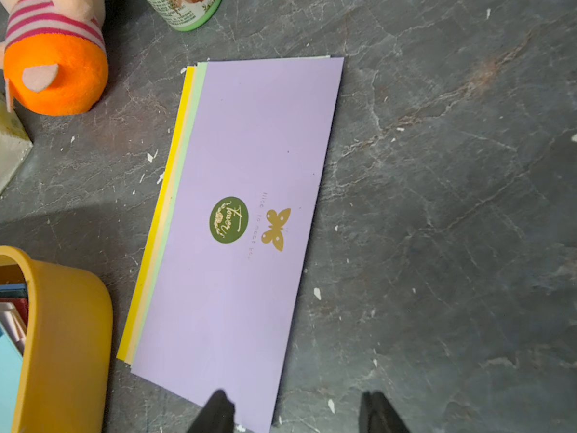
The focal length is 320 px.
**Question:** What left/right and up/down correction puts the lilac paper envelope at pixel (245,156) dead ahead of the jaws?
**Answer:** left: 1.7 in / up: 0.9 in

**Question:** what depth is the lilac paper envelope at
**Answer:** 9.1 in

